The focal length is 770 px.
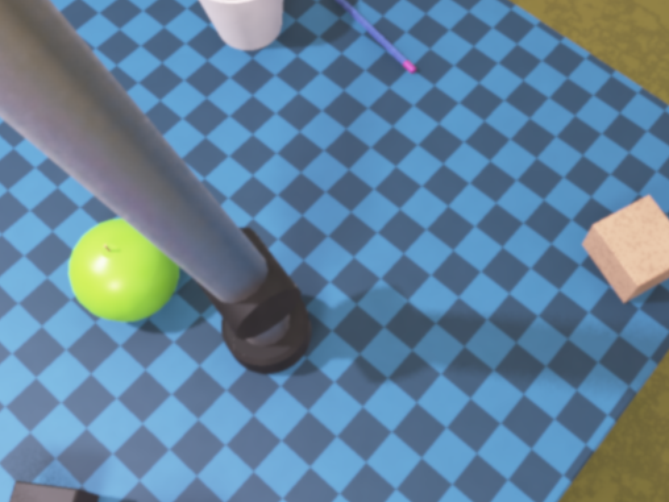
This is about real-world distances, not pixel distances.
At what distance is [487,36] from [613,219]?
0.241 m

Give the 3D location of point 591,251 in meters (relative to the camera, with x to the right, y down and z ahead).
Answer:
(0.221, 0.000, 0.642)

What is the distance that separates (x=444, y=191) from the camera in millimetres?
684

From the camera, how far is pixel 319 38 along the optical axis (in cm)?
75.9

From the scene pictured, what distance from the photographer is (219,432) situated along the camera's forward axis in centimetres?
61.3

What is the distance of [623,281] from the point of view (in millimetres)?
614

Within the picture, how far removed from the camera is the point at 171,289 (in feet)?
2.051

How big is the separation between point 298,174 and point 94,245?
190mm

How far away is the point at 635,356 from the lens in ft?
2.012

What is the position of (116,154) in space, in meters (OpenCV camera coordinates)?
(-0.085, -0.038, 0.313)

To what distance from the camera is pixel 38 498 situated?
1.831ft

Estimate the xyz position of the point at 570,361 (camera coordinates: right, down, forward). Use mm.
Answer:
(194, 91, 615)

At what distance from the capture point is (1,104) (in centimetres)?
26.6

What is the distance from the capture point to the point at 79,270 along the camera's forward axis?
1.967 ft
